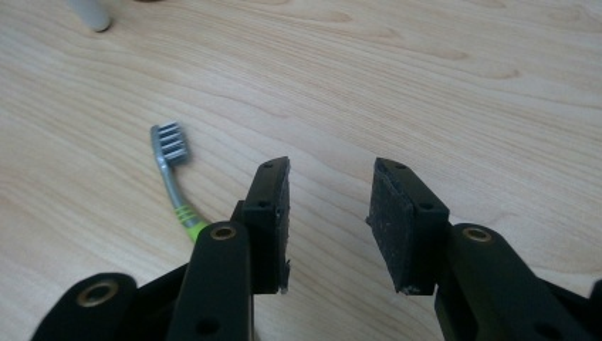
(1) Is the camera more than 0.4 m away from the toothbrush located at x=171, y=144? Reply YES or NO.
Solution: NO
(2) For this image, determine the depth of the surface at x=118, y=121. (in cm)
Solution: It's 19.5 cm away.
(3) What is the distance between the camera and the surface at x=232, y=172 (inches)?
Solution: The camera is 7.0 in from the surface at x=232, y=172.
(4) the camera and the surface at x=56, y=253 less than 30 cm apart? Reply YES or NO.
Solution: YES
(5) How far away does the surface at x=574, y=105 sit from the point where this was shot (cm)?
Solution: Estimated at 18.5 cm.
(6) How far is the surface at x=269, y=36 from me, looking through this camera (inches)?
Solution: 8.6 in or so.
